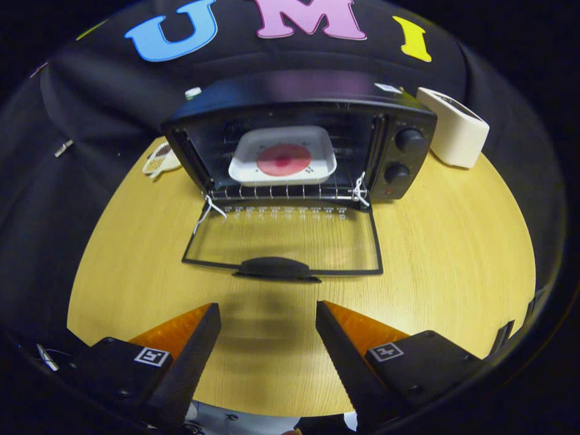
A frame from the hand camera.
Q1. Camera distance of the oven located at x=300, y=140? Round it.
A1. About 0.32 m.

Q2. How far away from the viewer does the surface at x=262, y=219 sit? Round it.
A2. About 0.31 m.

Q3. Find the distance between the surface at x=257, y=110 and the camera. Round it.
A3. About 0.18 m.

Q4. The surface at x=422, y=207 to the oven located at x=300, y=140, how far? Round it.
A4. About 0.25 m.

Q5. please estimate depth for the surface at x=200, y=240
Round it.
A5. About 0.30 m.

